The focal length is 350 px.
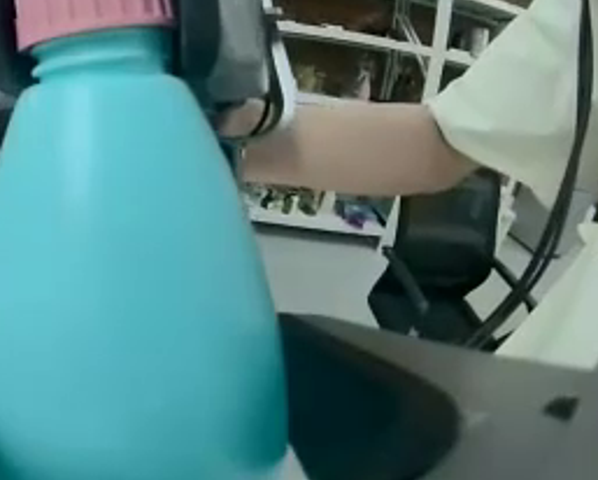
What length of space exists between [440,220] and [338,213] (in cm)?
136.1

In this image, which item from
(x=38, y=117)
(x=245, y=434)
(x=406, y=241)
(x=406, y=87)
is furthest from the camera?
(x=406, y=87)

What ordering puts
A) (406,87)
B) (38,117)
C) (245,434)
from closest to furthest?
1. (38,117)
2. (245,434)
3. (406,87)

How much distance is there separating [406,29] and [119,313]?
10.044 ft

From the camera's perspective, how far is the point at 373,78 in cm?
267.9

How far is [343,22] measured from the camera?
2525mm

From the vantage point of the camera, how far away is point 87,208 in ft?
0.159

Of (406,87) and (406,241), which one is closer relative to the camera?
(406,241)

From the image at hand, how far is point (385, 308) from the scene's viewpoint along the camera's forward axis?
60.38 inches

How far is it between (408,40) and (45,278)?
2.949 meters

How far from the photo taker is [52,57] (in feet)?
0.151

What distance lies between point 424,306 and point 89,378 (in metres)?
1.281

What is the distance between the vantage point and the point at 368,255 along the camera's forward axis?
2.854 metres

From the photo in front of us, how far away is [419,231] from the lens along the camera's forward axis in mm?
1491

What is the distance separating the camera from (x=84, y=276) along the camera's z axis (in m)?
0.049

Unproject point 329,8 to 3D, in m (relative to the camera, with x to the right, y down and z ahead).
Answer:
(0.363, -1.683, 2.452)

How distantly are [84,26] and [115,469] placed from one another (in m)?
0.079

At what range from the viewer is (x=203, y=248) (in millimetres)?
61

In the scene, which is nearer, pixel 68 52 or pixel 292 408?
pixel 68 52

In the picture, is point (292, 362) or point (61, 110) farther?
point (292, 362)

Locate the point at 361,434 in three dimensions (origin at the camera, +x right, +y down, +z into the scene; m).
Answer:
(0.014, 0.036, 0.071)

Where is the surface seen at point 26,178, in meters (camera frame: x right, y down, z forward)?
(-0.044, -0.009, 0.046)

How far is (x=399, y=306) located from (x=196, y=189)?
1.564m
